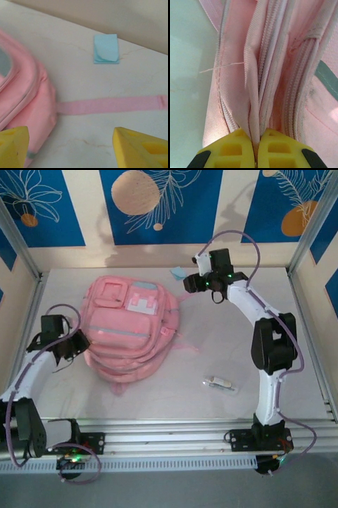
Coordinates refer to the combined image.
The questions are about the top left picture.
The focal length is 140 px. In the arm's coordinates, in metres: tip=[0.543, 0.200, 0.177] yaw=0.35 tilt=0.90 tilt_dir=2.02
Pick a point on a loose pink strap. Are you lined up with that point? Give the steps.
Loose pink strap: pixel (111, 105)
Spot straight below the gripper: (80, 141)
Error right in the image ≈ 0.059 m
Error up in the image ≈ 0.062 m
Image right, in the arm's axes = (cos(yaw), sin(yaw)) = (cos(0.35), sin(0.35)) = (0.939, 0.343)
Image up, in the arm's axes = (-sin(yaw), cos(yaw)) = (-0.343, 0.939)
Move = error right × image right + error up × image up = 0.059 × (0.939, 0.343) + 0.062 × (-0.343, 0.939) = (0.034, 0.078) m
Target = tip + move = (0.543, 0.200) + (0.034, 0.078) = (0.577, 0.278) m
Distance to move = √(0.034² + 0.078²) = 0.085 m
Lined up (within 0.02 m)? 0.085 ≥ 0.02, so no
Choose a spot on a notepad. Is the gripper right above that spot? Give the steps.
Notepad: pixel (106, 49)
Spot straight below the gripper: (80, 141)
Error right in the image ≈ 0.060 m
Error up in the image ≈ 0.182 m
Image right, in the arm's axes = (cos(yaw), sin(yaw)) = (cos(0.35), sin(0.35)) = (0.939, 0.343)
Image up, in the arm's axes = (-sin(yaw), cos(yaw)) = (-0.343, 0.939)
Move = error right × image right + error up × image up = 0.060 × (0.939, 0.343) + 0.182 × (-0.343, 0.939) = (-0.006, 0.191) m
Target = tip + move = (0.543, 0.200) + (-0.006, 0.191) = (0.537, 0.391) m
Distance to move = √((-0.006)² + 0.191²) = 0.191 m
Lined up (within 0.02 m)? 0.191 ≥ 0.02, so no
